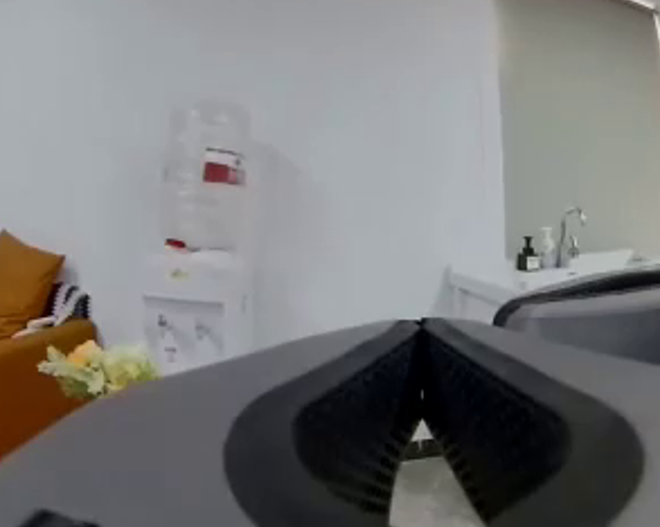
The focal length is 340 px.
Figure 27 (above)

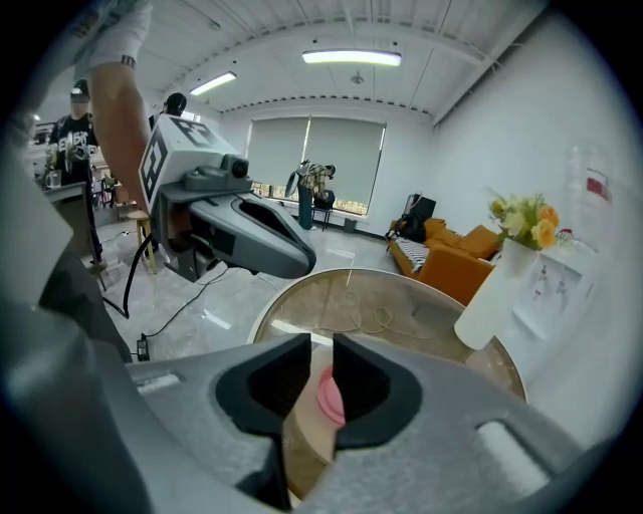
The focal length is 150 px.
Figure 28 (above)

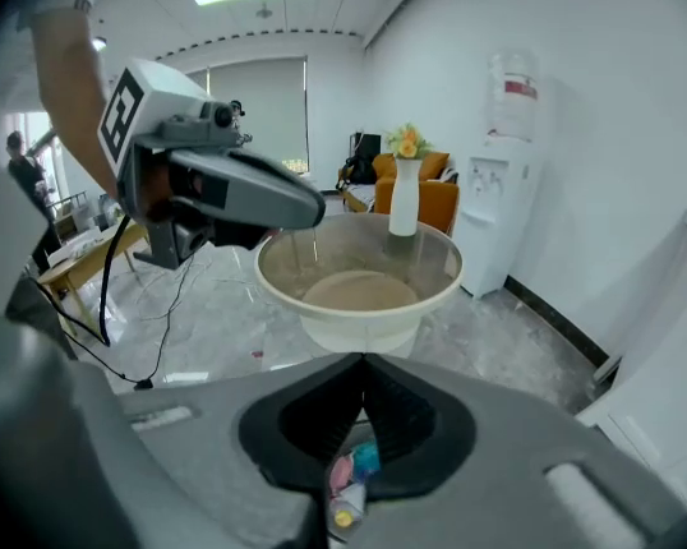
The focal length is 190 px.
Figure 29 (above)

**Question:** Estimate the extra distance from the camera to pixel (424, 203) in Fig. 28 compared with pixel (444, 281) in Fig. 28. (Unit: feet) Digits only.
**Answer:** 4.9

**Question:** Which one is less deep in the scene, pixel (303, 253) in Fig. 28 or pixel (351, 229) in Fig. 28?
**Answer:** pixel (303, 253) in Fig. 28

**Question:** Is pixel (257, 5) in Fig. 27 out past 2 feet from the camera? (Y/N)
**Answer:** Y.

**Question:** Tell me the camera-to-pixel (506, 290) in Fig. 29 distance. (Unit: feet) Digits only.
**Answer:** 3.4

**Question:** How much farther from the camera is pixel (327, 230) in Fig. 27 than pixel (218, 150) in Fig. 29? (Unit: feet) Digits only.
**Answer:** 4.1

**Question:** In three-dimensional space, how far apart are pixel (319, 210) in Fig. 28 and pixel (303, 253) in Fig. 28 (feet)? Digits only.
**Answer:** 11.1

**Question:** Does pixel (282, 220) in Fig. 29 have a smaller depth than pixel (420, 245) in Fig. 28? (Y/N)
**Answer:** Y.

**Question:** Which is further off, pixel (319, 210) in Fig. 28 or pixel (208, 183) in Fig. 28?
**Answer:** pixel (319, 210) in Fig. 28

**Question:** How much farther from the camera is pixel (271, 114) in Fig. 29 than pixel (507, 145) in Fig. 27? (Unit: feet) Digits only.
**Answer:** 4.5

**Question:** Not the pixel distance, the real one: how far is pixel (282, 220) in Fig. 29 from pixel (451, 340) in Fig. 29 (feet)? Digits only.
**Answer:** 3.1

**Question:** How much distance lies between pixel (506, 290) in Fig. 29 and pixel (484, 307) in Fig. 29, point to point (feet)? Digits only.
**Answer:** 1.0

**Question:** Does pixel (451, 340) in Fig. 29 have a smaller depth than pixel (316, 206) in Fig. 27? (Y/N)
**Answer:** Y.

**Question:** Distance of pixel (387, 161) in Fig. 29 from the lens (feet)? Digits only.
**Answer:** 7.4

